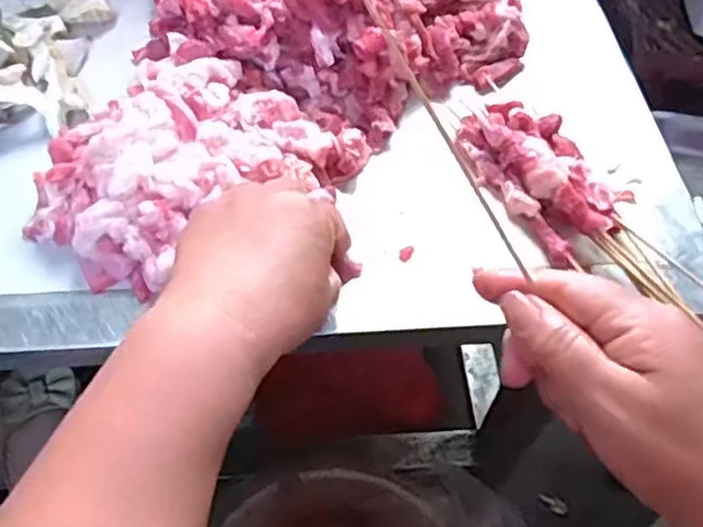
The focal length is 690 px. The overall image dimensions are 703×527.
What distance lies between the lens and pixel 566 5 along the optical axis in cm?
60.2

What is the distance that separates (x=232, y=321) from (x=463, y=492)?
1.267 feet

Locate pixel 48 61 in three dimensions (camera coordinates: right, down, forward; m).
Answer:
(-0.220, -0.147, 0.485)

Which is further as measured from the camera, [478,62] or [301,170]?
[478,62]

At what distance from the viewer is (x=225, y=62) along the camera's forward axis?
459 mm

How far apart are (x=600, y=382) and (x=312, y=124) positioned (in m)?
0.26

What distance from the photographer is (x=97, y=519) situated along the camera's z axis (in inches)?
9.38

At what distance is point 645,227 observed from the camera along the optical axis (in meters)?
0.54

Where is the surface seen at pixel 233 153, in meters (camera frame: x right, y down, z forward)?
(-0.074, -0.069, 0.427)

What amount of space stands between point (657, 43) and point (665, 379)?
75.4 cm

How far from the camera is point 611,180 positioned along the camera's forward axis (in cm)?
54.6

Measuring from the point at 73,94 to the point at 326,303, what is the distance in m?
0.28

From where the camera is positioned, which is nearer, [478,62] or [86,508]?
[86,508]

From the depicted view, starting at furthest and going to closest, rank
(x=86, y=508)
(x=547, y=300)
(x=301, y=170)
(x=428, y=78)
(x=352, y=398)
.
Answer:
(x=352, y=398)
(x=428, y=78)
(x=301, y=170)
(x=547, y=300)
(x=86, y=508)

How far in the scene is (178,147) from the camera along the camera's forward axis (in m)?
0.41

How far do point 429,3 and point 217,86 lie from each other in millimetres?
176

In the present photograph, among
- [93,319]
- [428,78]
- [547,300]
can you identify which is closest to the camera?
[547,300]

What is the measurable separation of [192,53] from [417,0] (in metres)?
0.17

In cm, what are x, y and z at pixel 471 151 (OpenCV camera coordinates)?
(8.1, -7.6, 46.8)

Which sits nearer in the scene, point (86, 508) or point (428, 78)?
point (86, 508)

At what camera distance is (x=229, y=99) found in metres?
0.45

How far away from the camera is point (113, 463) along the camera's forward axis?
0.25m

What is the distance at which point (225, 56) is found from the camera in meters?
0.47
